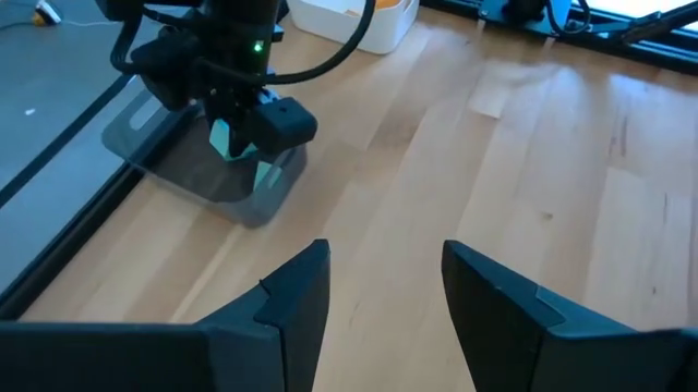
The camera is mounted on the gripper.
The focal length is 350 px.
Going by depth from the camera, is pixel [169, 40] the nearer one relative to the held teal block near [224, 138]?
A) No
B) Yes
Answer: B
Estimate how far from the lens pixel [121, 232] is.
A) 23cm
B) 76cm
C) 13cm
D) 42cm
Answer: D
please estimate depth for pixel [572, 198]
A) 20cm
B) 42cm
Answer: B
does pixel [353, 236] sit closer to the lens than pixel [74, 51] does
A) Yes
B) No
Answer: A
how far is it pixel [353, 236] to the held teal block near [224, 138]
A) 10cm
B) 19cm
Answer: B
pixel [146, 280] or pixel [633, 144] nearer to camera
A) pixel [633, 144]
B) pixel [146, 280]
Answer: B
